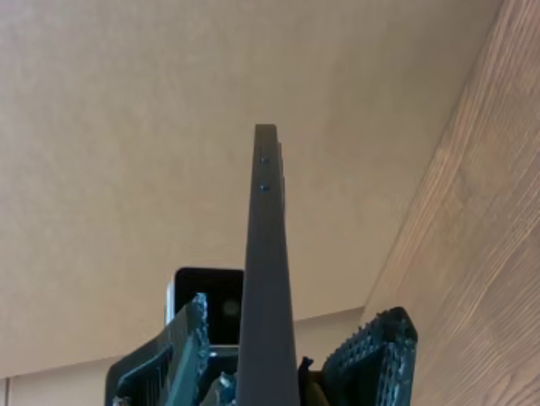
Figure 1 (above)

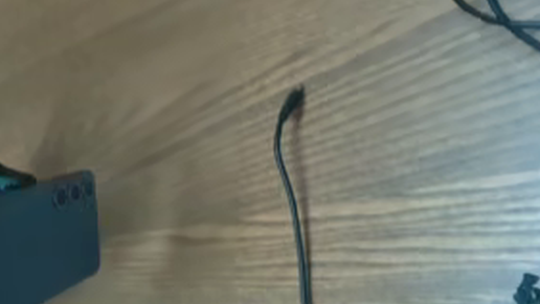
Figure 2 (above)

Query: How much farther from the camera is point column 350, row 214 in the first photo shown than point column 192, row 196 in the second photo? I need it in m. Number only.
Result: 0.152
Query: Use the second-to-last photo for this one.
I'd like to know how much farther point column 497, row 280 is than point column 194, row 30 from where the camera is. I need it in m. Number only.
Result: 0.124
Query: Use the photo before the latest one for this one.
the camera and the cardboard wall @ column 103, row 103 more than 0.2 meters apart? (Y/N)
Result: Y.
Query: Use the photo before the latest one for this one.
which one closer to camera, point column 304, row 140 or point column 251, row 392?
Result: point column 251, row 392
